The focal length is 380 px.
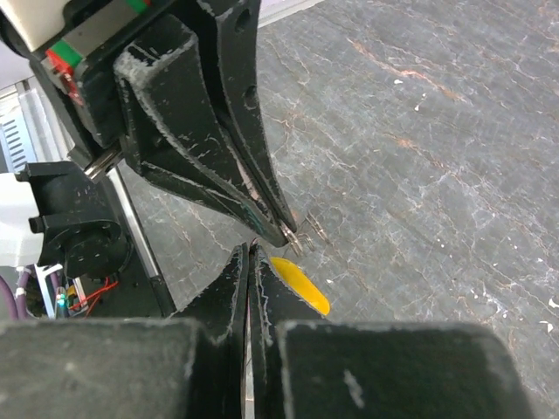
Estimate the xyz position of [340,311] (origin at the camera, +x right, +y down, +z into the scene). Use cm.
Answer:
(6.3, 10.6, 39.9)

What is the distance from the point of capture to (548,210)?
1.451ft

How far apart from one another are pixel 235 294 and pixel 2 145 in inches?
21.15

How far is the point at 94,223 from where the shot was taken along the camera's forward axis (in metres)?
0.298

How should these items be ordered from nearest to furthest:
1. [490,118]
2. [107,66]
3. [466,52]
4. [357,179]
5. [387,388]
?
1. [387,388]
2. [107,66]
3. [357,179]
4. [490,118]
5. [466,52]

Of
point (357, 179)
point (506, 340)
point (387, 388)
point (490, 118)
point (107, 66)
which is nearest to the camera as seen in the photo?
point (387, 388)

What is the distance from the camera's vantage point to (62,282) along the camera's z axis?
40.6 centimetres

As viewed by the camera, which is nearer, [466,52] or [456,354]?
[456,354]

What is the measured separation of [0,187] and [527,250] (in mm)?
506

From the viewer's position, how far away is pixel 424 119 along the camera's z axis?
49.0cm

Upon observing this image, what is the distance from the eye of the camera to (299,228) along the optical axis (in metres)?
0.435

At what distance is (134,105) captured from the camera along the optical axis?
112 mm

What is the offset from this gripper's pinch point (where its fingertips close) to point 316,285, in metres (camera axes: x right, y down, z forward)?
(0.051, 0.064, 0.261)

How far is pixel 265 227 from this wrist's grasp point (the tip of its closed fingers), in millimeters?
30

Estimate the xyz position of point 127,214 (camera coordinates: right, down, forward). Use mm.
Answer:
(-182, 6, 441)

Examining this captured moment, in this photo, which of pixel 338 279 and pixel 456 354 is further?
pixel 338 279

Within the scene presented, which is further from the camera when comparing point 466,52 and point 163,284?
point 466,52

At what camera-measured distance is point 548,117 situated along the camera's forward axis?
491mm

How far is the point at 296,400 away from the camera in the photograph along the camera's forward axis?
30 millimetres

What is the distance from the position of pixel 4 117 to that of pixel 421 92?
56.5 cm

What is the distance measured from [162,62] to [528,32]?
62.1 centimetres

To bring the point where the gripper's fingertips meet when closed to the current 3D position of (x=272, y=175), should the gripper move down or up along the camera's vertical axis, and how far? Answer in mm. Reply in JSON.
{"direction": "up", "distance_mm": 32}

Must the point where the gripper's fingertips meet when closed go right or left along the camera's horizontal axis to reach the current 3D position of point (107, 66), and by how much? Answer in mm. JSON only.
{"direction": "left", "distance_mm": 32}

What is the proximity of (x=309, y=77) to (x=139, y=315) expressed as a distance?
1.219 feet

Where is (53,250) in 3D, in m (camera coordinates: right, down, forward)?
(-0.184, 0.034, 0.294)

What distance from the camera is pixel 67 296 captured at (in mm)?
399
